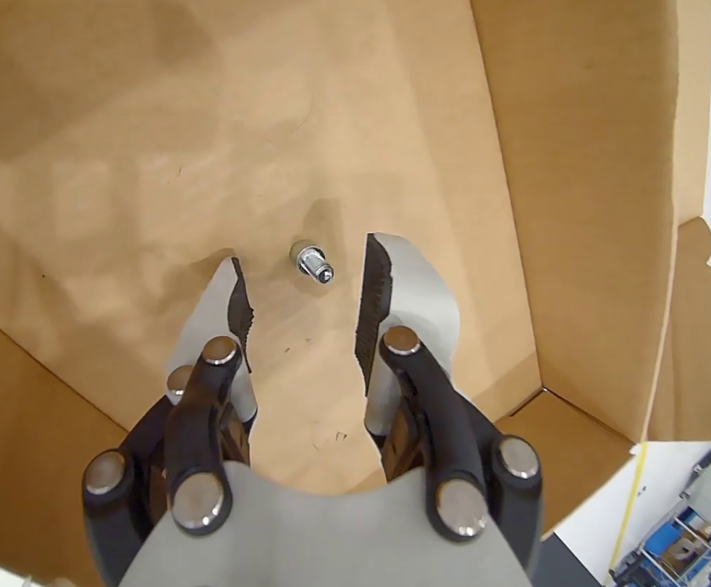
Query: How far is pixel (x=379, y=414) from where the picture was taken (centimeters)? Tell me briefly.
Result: The range from the camera to pixel (x=379, y=414) is 9.0 centimeters.
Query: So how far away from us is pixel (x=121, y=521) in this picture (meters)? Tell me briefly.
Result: Measured from the camera, pixel (x=121, y=521) is 0.061 meters away.
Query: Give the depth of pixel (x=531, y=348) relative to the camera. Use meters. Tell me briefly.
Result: Along the camera's viewing axis, pixel (x=531, y=348) is 0.236 meters out.
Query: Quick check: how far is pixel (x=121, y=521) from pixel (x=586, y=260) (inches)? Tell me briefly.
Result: Pixel (x=121, y=521) and pixel (x=586, y=260) sit about 7.3 inches from each other.
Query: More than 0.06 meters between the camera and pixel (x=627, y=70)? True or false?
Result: true
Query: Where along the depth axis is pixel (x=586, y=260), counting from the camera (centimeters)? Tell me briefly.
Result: From where the picture was taken, pixel (x=586, y=260) is about 16.1 centimeters away.
